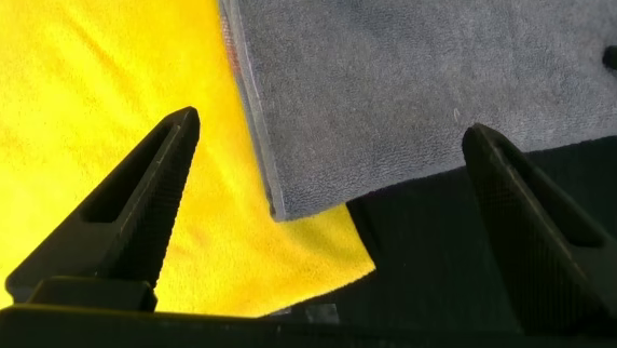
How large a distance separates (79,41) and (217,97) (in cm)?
8.2

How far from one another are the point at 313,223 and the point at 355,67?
3.78 inches

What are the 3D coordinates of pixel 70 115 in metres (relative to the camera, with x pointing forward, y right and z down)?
(0.189, -0.134, -0.033)

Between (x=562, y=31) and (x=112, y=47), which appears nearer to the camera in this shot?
(x=112, y=47)

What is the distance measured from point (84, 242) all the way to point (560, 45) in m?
0.285

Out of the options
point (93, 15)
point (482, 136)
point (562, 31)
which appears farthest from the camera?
point (562, 31)

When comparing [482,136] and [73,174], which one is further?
[73,174]

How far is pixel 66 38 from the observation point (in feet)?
0.610

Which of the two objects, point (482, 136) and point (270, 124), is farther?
point (270, 124)

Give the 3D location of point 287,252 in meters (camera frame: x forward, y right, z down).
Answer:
(0.214, -0.013, 0.048)

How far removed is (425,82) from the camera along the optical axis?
0.212 m

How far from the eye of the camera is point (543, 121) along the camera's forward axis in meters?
0.235

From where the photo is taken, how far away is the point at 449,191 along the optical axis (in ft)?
0.766

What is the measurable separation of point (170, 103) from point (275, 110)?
6.2cm

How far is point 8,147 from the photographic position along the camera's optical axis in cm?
18.5

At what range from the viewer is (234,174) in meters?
0.205

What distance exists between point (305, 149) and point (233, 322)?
0.147 m

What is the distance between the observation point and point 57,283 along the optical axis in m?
0.061

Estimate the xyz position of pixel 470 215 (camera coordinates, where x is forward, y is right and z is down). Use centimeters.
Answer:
(23.7, 10.8, 2.8)

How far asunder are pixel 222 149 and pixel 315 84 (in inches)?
2.59

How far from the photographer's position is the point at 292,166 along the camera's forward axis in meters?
0.193

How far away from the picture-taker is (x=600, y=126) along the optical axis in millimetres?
245

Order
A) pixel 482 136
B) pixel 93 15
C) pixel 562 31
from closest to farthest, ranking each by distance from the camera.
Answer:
pixel 482 136 < pixel 93 15 < pixel 562 31
